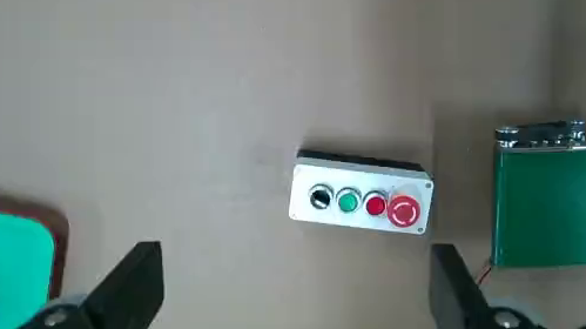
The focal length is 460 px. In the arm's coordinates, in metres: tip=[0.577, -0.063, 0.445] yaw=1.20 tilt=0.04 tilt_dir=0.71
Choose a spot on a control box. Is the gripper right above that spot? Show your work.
Control box: pixel (359, 195)
Spot straight below the gripper: (312, 92)
Gap right in the picture ≈ 0.057 m
Gap up in the picture ≈ -0.116 m
Picture right, in the arm's axes = (cos(yaw), sin(yaw)) = (cos(1.20), sin(1.20)) = (0.362, 0.932)
Picture up, in the arm's axes = (-sin(yaw), cos(yaw)) = (-0.932, 0.362)
Move = gap right × picture right + gap up × picture up = 0.057 × (0.362, 0.932) + (-0.116) × (-0.932, 0.362) = (0.129, 0.011) m
Goal = tip + move = (0.577, -0.063) + (0.129, 0.011) = (0.706, -0.052) m
Distance to move = √(0.129² + 0.011²) = 0.129 m
Lined up (within 0.02 m)? 0.129 ≥ 0.02, so no
